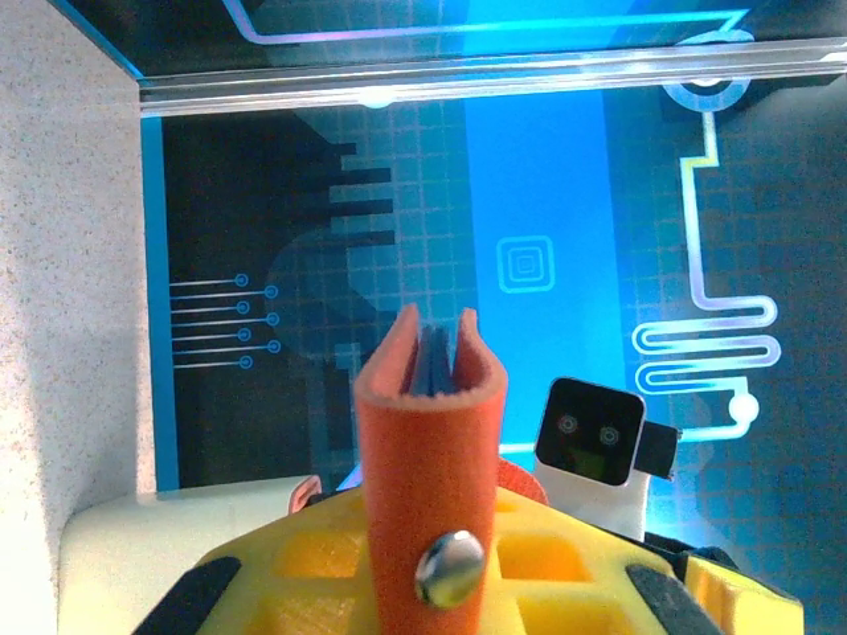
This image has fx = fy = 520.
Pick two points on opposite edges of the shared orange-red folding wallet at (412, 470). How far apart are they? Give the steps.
Real span ≈ 1.3 cm
Endpoints: (363, 470), (498, 470)
Span in pixels = 498 − 363 = 135 px
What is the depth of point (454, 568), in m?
0.045
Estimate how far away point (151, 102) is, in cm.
67.2
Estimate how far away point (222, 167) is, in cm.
70.7
